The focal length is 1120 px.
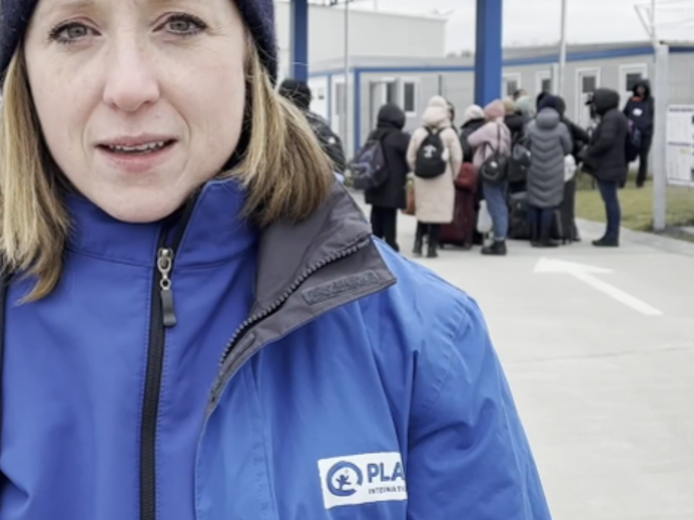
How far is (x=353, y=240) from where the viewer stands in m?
1.54

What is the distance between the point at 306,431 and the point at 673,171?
44.9ft

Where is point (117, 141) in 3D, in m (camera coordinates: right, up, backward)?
(-0.30, 0.16, -1.46)

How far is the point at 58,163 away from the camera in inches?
60.9

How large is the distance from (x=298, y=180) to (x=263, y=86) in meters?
0.16

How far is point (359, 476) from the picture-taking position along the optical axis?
1466 mm

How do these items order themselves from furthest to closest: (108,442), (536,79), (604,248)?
1. (536,79)
2. (604,248)
3. (108,442)

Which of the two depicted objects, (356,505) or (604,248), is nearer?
(356,505)

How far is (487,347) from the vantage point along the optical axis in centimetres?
162

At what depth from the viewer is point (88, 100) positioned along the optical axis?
146 centimetres

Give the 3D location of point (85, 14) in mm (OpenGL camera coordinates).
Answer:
(-351, 332, -1467)

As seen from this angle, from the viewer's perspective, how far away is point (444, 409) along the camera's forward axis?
5.02 feet

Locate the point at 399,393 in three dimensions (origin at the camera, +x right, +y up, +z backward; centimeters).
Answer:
(7, -18, -152)

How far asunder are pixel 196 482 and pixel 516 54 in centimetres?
3363

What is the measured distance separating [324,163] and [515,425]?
18.3 inches

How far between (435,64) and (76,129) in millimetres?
33173

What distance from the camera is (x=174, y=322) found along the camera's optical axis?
1.45 meters

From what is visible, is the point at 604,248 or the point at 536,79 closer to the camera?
the point at 604,248

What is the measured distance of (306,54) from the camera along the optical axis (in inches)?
1240

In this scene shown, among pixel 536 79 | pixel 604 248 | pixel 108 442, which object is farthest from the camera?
pixel 536 79

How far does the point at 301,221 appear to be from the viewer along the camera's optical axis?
62.2 inches

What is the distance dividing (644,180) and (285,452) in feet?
74.2
